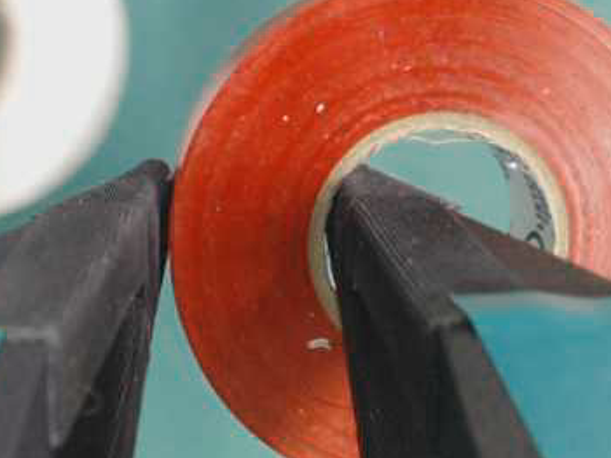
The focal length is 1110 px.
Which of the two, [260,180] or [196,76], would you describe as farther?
[196,76]

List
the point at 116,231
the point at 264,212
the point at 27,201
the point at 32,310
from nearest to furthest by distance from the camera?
the point at 32,310 < the point at 116,231 < the point at 264,212 < the point at 27,201

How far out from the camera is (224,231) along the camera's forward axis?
0.139m

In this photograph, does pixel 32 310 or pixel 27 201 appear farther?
pixel 27 201

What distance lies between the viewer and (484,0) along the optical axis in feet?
0.452

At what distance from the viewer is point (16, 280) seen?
0.104 metres

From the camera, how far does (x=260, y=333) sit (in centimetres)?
14.2

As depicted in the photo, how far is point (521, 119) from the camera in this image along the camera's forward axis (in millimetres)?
140

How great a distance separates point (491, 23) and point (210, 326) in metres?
0.051

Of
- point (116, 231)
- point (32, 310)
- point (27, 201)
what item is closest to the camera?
point (32, 310)

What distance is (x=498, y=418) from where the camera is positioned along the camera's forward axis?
3.04 inches

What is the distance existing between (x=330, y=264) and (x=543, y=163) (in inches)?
1.15

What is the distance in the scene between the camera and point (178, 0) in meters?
0.245

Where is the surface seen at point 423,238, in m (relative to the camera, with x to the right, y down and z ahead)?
(0.012, 0.001, 0.111)

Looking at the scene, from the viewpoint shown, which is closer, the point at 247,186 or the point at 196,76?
the point at 247,186

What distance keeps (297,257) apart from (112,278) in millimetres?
35

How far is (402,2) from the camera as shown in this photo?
0.449 feet

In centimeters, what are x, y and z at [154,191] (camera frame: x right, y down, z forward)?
(-1.9, -0.5, 13.7)

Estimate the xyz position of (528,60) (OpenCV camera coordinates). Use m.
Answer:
(0.027, -0.021, 0.139)

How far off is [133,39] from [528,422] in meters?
0.182

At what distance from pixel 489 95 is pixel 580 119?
0.012 m

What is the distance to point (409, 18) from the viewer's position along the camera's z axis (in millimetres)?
137
